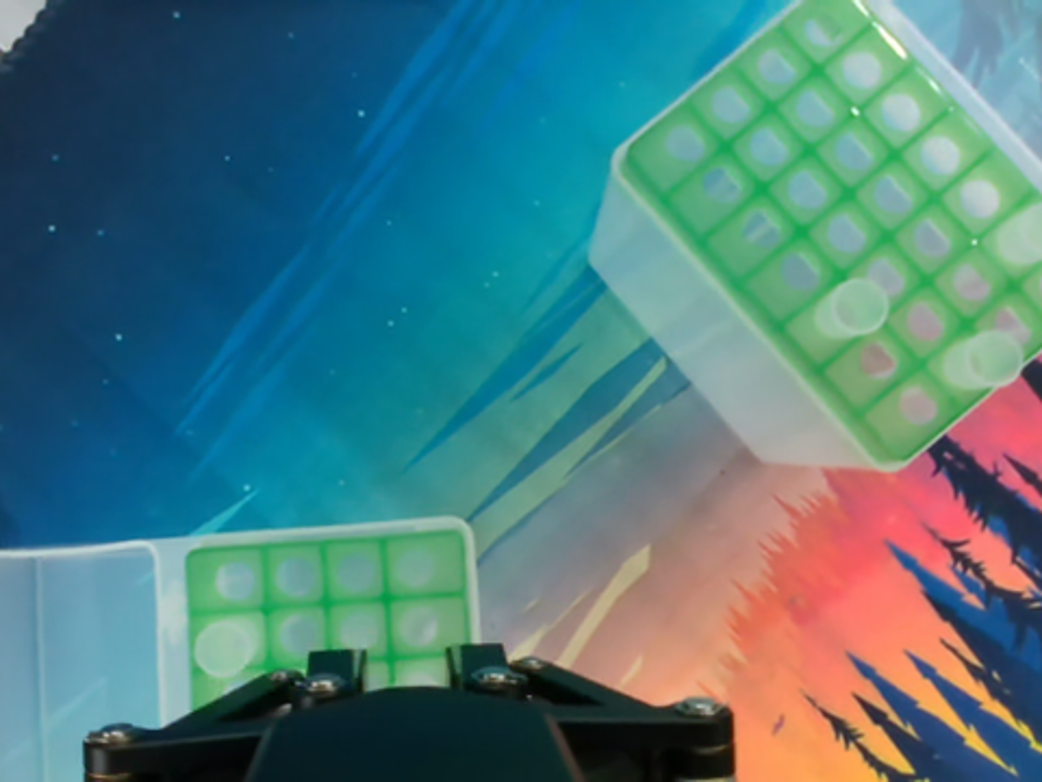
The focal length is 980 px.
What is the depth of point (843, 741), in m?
0.403
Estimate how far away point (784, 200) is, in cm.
29.1
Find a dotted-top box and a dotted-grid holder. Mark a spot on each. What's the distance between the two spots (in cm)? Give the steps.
Dotted-top box: pixel (339, 594), depth ≈ 28.7 cm
Dotted-grid holder: pixel (823, 174), depth ≈ 29.0 cm
Offset across the image ≈ 18.8 cm
Depth offset = 29.0 - 28.7 = 0.3 cm
Straight-line distance = √(offset across the image² + depth offset²) = √(18.8² + 0.3²) = 18.8 cm
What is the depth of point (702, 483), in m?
0.415
